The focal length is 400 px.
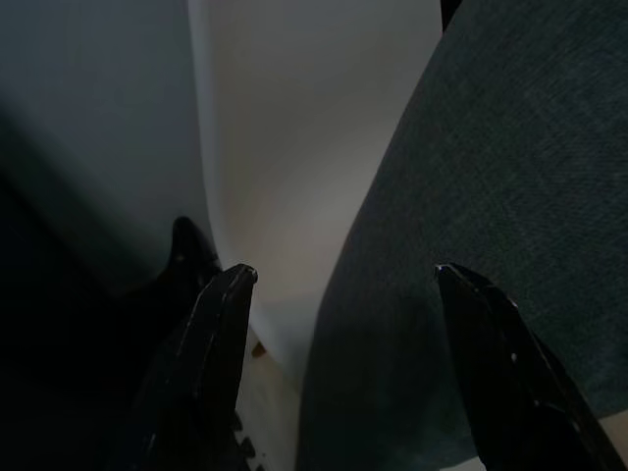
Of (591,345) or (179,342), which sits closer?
(179,342)

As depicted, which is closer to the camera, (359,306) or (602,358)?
(602,358)

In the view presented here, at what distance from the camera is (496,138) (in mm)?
130

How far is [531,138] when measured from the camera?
0.401 ft

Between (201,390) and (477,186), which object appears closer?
(201,390)

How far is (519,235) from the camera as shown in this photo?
0.126m

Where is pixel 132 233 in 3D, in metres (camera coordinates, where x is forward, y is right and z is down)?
(0.877, -0.406, -0.004)

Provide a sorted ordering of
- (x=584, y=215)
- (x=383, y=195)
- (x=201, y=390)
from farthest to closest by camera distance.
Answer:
(x=383, y=195) > (x=584, y=215) > (x=201, y=390)

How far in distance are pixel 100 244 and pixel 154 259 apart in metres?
0.120

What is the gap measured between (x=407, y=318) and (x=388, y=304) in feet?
0.040

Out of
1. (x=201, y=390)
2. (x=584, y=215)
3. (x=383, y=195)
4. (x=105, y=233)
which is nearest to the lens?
(x=201, y=390)

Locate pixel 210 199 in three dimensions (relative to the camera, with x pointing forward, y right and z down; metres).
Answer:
(0.394, -0.106, -0.035)

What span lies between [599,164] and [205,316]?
11.2 centimetres

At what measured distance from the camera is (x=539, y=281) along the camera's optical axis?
0.120 m

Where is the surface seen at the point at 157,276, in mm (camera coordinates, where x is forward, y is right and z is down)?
(899, -361, 93)

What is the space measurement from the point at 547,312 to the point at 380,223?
77mm

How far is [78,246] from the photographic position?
0.876 metres

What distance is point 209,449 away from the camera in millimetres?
77

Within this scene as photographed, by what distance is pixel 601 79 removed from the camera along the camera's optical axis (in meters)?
0.109

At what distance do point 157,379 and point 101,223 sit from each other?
2.979 ft

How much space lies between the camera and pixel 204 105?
34.2 cm

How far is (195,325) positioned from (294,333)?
0.399m

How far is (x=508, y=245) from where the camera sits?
5.04 inches
